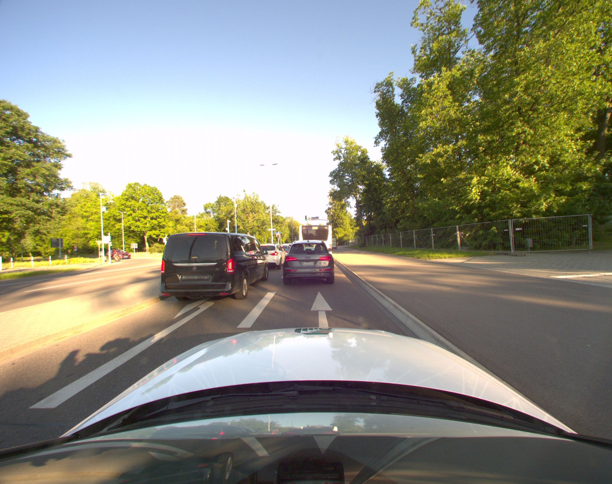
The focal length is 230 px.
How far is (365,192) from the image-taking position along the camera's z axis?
40629 millimetres

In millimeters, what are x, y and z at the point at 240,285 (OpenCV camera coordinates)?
(-1808, 1137, 5941)

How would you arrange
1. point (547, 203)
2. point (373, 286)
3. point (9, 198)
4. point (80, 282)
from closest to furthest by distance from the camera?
1. point (373, 286)
2. point (80, 282)
3. point (547, 203)
4. point (9, 198)

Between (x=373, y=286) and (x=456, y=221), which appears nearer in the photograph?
(x=373, y=286)

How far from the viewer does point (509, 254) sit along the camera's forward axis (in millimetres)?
13056

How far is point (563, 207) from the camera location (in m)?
13.8

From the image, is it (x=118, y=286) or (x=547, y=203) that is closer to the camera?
(x=118, y=286)

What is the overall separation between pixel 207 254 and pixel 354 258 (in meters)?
13.9

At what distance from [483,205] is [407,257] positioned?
20.4 ft

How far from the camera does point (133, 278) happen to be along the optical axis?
11.0 meters

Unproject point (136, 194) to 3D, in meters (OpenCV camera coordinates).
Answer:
(-49.97, -13.14, 65.97)

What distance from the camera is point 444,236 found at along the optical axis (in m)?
21.4

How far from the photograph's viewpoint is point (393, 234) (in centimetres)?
3328

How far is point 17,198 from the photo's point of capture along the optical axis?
26.5 metres

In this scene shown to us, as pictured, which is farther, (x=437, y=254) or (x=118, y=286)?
(x=437, y=254)

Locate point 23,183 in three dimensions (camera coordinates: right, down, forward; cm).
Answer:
(-2918, -579, 2334)

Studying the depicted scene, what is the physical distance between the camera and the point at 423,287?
20.6ft

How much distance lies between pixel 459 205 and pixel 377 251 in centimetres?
966

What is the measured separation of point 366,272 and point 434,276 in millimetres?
2721

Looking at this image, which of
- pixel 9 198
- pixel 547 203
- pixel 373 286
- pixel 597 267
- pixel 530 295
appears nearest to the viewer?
pixel 530 295

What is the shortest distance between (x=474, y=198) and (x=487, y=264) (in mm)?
8065

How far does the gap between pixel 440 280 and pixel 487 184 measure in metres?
13.7

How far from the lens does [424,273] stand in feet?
28.5
